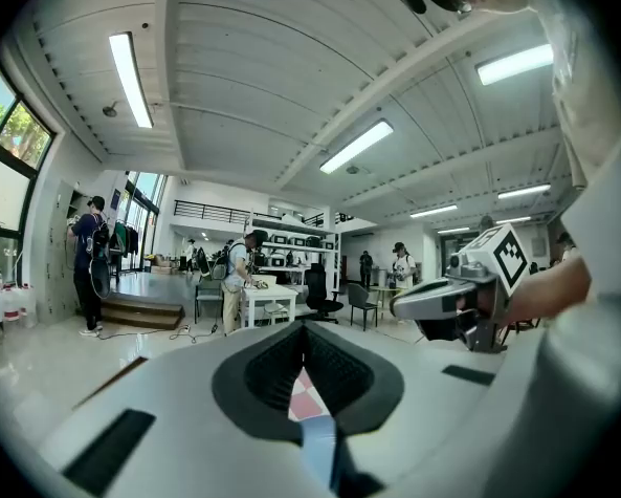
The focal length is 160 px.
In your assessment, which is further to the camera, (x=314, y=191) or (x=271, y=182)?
(x=314, y=191)

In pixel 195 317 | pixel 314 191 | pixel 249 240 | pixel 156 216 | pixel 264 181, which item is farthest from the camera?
pixel 156 216

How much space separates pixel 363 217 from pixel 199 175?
177.82 inches

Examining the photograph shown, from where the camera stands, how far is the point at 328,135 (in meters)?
1.75

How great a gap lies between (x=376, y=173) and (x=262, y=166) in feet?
7.34

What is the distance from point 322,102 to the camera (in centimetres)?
140.8

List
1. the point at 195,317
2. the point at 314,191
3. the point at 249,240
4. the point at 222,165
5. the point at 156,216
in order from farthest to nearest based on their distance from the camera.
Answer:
the point at 156,216
the point at 314,191
the point at 222,165
the point at 195,317
the point at 249,240

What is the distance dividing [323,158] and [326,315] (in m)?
2.88

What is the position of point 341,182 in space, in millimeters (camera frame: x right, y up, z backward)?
(706, 1462, -3323)

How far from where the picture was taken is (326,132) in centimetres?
175.9

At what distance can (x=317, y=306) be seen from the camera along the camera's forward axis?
8.601 ft

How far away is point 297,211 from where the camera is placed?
7114 millimetres

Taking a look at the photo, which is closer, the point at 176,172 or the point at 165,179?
the point at 176,172

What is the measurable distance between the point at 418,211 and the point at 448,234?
8.143 feet

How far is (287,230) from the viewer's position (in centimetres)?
334.2

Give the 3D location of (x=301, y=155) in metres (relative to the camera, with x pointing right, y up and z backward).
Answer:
(-0.144, 1.534, -2.361)

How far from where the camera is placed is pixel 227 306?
1.81m

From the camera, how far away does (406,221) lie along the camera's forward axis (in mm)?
5202

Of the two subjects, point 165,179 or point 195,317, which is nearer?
point 195,317

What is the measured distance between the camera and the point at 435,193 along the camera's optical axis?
328.0 centimetres

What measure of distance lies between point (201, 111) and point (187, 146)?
858 millimetres

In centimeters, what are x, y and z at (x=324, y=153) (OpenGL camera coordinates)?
(23.7, 157.7, -237.1)

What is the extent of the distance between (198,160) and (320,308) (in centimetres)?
351.6
